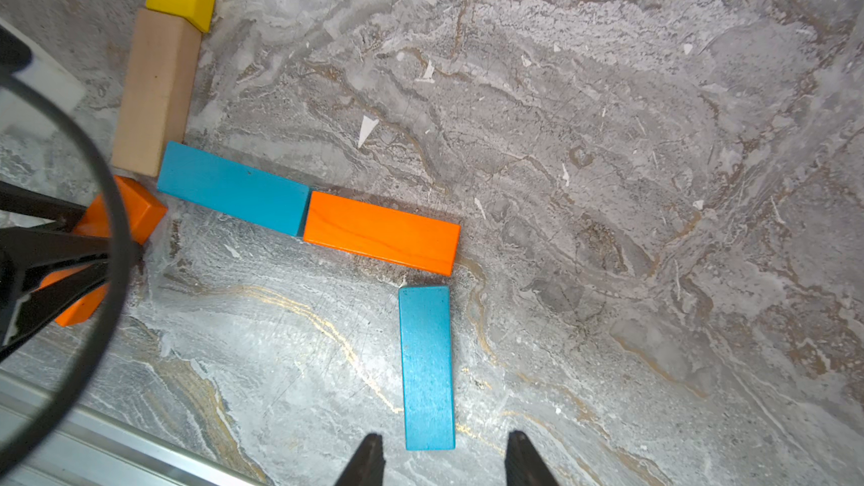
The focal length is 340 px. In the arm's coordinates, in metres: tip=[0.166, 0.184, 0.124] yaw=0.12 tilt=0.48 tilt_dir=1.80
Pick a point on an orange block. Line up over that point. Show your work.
Orange block: pixel (358, 228)
Going straight down, the gripper lands at: (460, 349)
Gap right in the picture ≈ -0.061 m
Gap up in the picture ≈ 0.069 m
Picture right, in the arm's axes = (cos(yaw), sin(yaw)) = (cos(0.12), sin(0.12)) = (0.993, 0.120)
Picture up, in the arm's axes = (-sin(yaw), cos(yaw)) = (-0.120, 0.993)
Move = gap right × picture right + gap up × picture up = -0.061 × (0.993, 0.120) + 0.069 × (-0.120, 0.993) = (-0.069, 0.061) m
Target = tip + move = (0.166, 0.184) + (-0.069, 0.061) = (0.097, 0.245) m
Length of the move = √((-0.069)² + 0.061²) = 0.092 m
Lined up before moving (within 0.02 m)? 0.092 ≥ 0.02, so no
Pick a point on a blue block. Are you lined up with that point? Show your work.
Blue block: pixel (201, 177)
Going straight down, the gripper lands at: (460, 349)
Gap right in the picture ≈ -0.156 m
Gap up in the picture ≈ 0.096 m
Picture right, in the arm's axes = (cos(yaw), sin(yaw)) = (cos(0.12), sin(0.12)) = (0.993, 0.120)
Picture up, in the arm's axes = (-sin(yaw), cos(yaw)) = (-0.120, 0.993)
Move = gap right × picture right + gap up × picture up = -0.156 × (0.993, 0.120) + 0.096 × (-0.120, 0.993) = (-0.166, 0.077) m
Target = tip + move = (0.166, 0.184) + (-0.166, 0.077) = (0.000, 0.261) m
Length of the move = √((-0.166)² + 0.077²) = 0.183 m
Lined up (within 0.02 m)? 0.183 ≥ 0.02, so no
